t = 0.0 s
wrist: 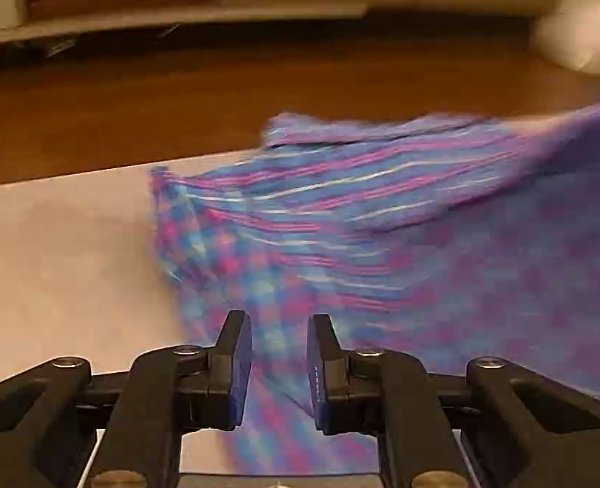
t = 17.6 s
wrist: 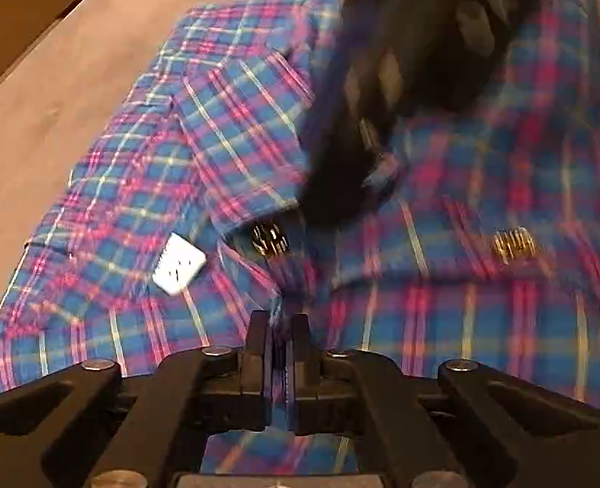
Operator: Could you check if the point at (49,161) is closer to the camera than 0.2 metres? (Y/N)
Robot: N
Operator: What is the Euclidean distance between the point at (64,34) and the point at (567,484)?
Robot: 0.524 metres
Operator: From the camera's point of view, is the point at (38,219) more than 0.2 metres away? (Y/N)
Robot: Y
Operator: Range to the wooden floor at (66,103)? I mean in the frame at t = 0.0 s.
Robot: 1.180 metres
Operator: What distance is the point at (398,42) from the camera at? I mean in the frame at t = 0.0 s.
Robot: 1.573 metres
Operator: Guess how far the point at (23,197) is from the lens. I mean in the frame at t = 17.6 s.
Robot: 0.310 metres
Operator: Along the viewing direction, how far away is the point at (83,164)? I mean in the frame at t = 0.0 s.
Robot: 1.038 metres
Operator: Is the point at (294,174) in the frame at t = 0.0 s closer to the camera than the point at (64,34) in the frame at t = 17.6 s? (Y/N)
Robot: Y
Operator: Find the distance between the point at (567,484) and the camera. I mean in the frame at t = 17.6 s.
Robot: 0.060 metres
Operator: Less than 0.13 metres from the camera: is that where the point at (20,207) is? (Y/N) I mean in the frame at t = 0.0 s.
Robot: N
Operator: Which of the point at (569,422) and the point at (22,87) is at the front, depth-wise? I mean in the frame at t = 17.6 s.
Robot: the point at (569,422)
